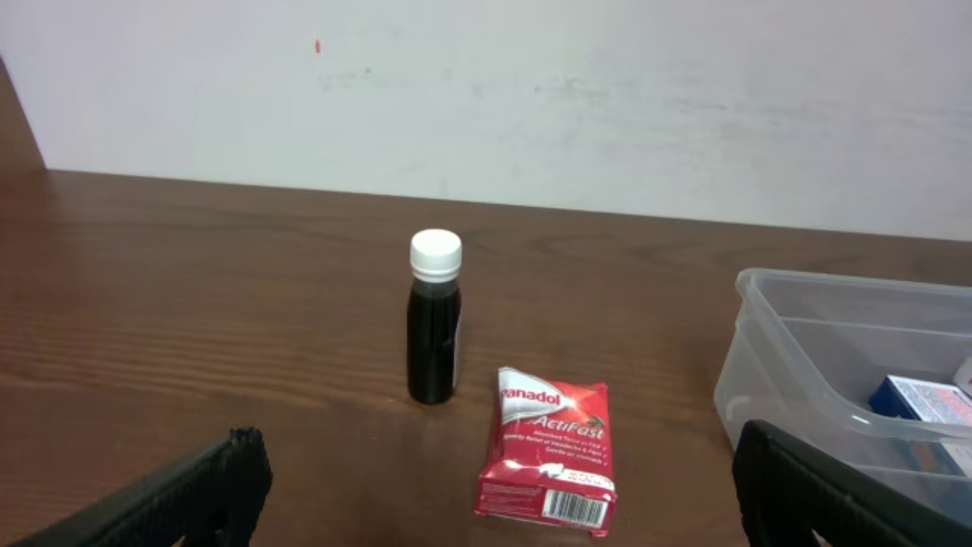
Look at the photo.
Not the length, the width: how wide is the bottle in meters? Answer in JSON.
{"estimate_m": 0.031}

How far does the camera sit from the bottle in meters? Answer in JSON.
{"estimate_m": 0.280}

